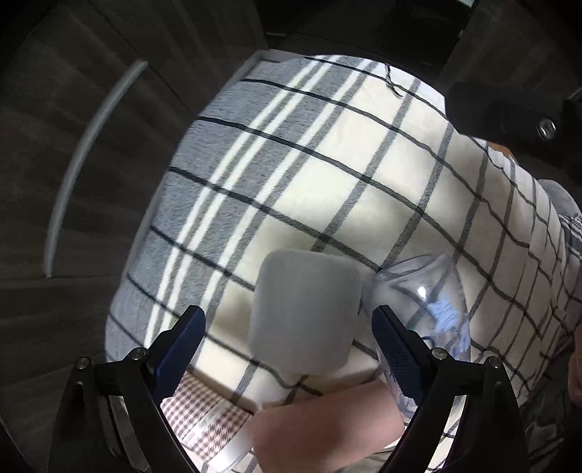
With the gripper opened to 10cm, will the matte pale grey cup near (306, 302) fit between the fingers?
yes

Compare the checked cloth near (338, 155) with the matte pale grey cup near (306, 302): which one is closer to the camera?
the matte pale grey cup

